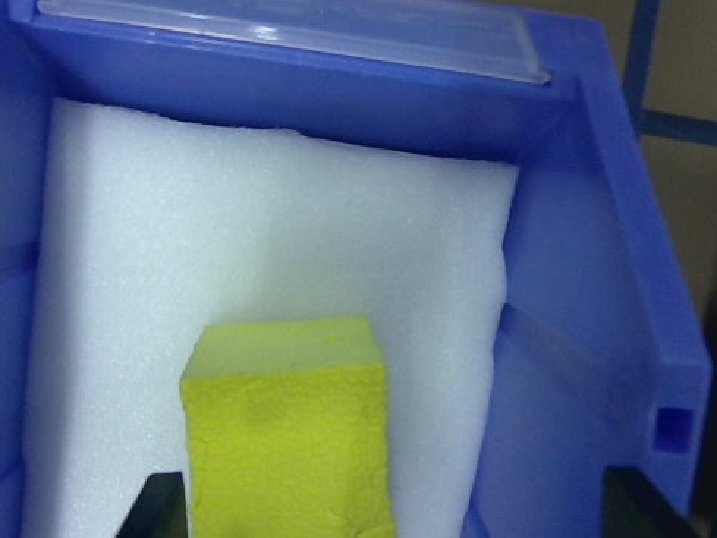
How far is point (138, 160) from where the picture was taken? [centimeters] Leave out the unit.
23.9
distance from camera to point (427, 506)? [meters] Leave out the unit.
0.263
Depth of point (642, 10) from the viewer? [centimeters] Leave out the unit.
27.4
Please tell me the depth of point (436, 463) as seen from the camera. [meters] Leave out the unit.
0.261
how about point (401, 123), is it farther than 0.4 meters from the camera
no
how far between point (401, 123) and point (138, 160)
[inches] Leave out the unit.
3.7
